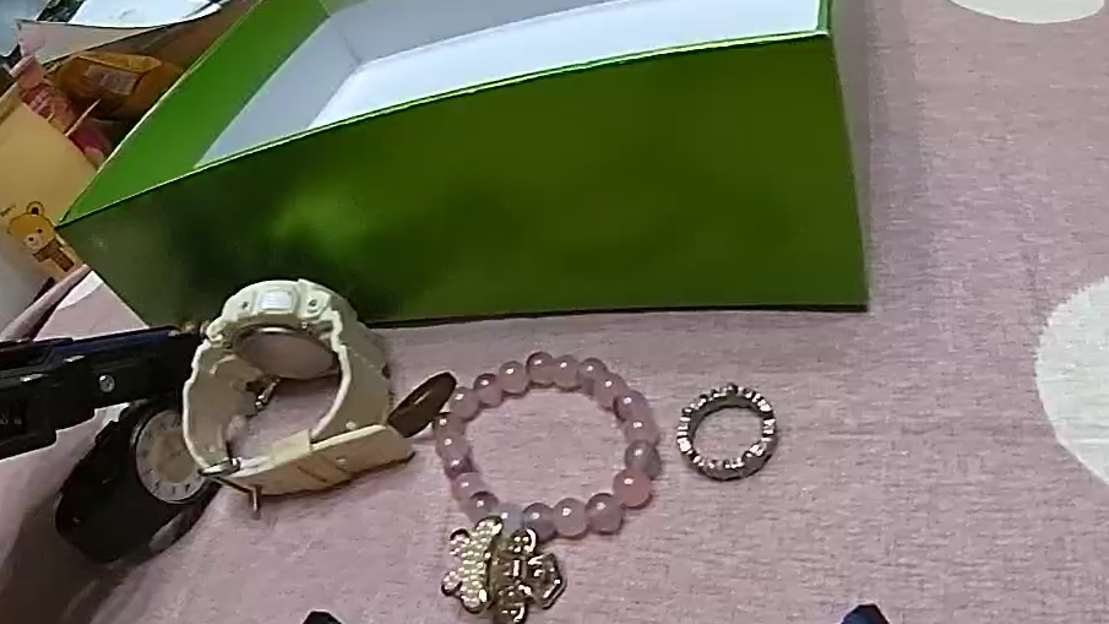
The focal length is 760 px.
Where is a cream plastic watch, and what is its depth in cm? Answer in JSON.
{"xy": [254, 346], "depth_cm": 20.7}
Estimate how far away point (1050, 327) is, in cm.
15.2
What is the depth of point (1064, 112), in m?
0.188
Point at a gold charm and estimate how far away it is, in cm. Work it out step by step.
Location: (499, 573)
Endpoints: (451, 555), (562, 593)
Size in pixels = √((562 - 451)² + (593 - 555)²) = 117 px
True size ≈ 2.5 cm
Distance = focal length · true size / size in pixels = 760 · 2.5 / 117 = 16.2 cm
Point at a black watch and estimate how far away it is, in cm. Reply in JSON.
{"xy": [131, 494], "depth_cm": 19.4}
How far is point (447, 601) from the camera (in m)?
0.166
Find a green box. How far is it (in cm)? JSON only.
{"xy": [588, 85], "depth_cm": 13.9}
